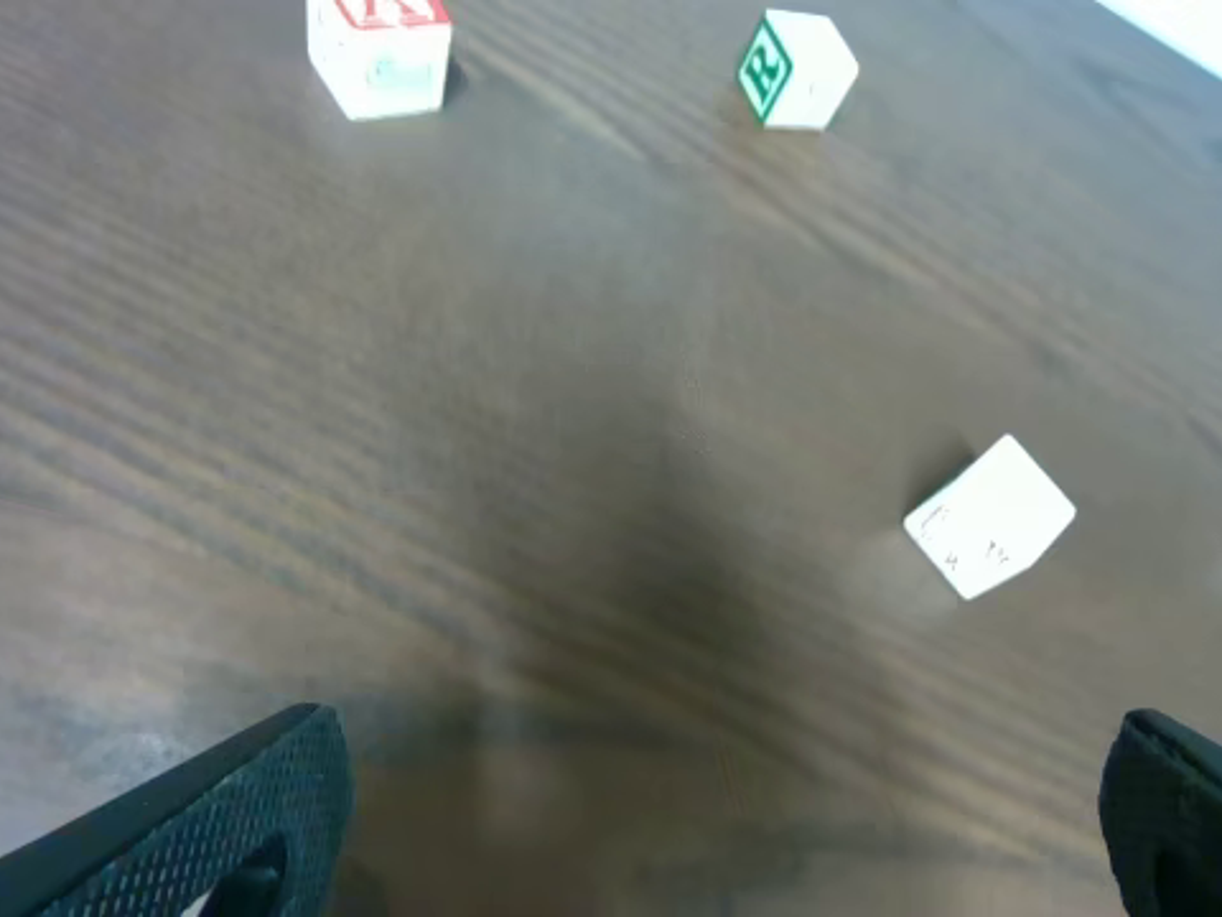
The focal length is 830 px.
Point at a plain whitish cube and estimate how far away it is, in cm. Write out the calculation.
Position in the image: (994, 518)
Opposite edges: (936, 566), (1047, 476)
Span in the image = √((1047 - 936)² + (566 - 476)²) = 143 px
Physical span ≈ 4.1 cm
Distance from the camera = focal length × physical span / span in the image = 830 × 4.1 / 143 = 23.8 cm
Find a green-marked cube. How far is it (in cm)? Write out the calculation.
Position in the image: (795, 72)
Opposite edges: (748, 49), (844, 97)
Span in the image = √((844 - 748)² + (97 - 49)²) = 107 px
Physical span ≈ 4.1 cm
Distance from the camera = focal length × physical span / span in the image = 830 × 4.1 / 107 = 31.8 cm
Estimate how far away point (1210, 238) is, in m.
0.42
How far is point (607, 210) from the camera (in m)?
0.27
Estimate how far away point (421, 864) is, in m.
0.16
